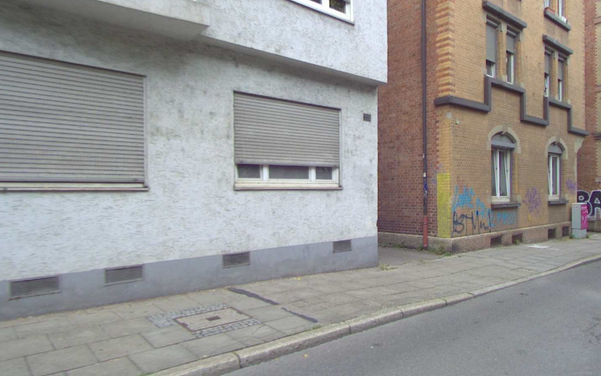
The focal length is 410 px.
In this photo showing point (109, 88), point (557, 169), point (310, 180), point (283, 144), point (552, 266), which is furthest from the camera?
point (557, 169)

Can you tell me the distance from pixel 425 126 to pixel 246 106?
6.25 m

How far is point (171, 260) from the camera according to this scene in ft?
19.8

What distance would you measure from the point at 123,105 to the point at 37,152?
3.94 feet

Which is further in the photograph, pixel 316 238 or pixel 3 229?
pixel 316 238

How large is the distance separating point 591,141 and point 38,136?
74.7ft

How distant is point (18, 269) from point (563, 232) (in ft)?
55.1

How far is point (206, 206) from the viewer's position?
6.42 m

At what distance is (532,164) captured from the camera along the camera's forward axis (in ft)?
45.4

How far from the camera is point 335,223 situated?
815cm

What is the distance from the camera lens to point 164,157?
6.01 m

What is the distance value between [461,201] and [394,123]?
298 cm

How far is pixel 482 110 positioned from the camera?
11.9 meters

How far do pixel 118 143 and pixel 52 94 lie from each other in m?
0.92

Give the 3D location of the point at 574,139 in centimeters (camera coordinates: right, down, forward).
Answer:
(1090, -184, 1622)

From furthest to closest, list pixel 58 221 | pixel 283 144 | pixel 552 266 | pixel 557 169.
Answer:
pixel 557 169 → pixel 552 266 → pixel 283 144 → pixel 58 221

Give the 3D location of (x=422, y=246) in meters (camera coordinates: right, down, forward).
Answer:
(3.39, 1.59, 11.43)

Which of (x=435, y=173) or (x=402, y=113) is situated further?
(x=402, y=113)

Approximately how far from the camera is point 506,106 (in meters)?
12.7

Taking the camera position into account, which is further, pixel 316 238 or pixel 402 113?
pixel 402 113

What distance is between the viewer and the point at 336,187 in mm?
8133

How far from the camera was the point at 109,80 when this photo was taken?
5.61m

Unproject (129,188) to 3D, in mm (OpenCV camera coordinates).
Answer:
(-2314, 4, 5672)
